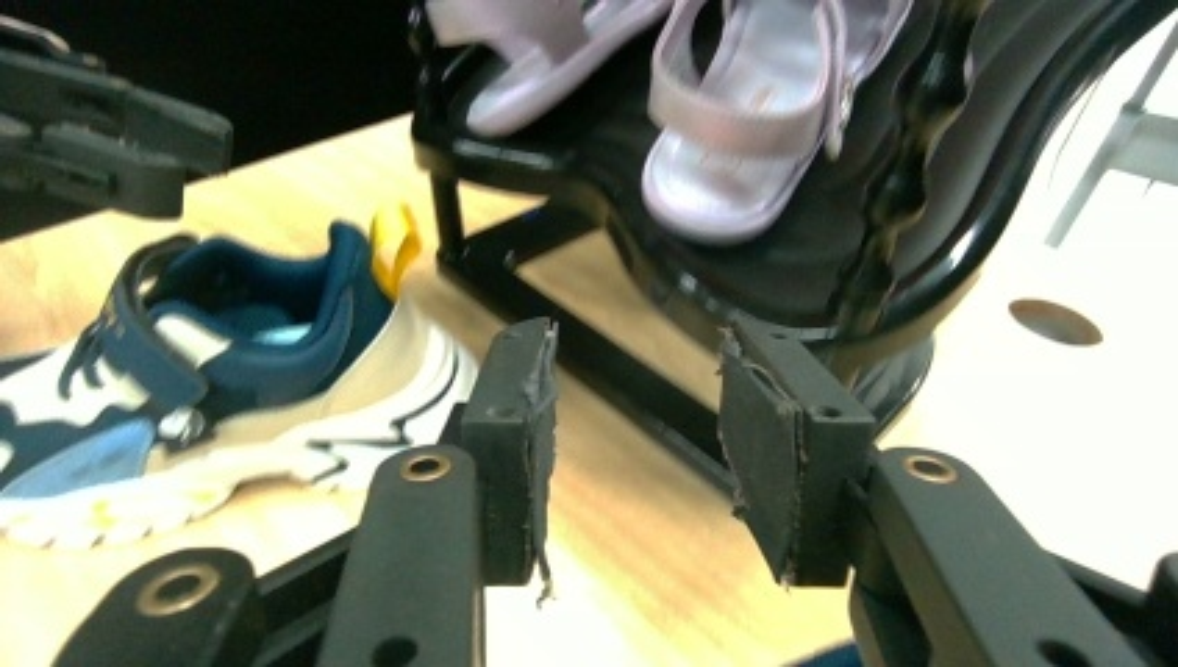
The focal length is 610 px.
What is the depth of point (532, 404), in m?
0.079
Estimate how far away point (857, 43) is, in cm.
23.1
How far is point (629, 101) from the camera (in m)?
0.286
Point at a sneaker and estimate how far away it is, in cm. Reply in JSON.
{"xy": [256, 368], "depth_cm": 21.9}
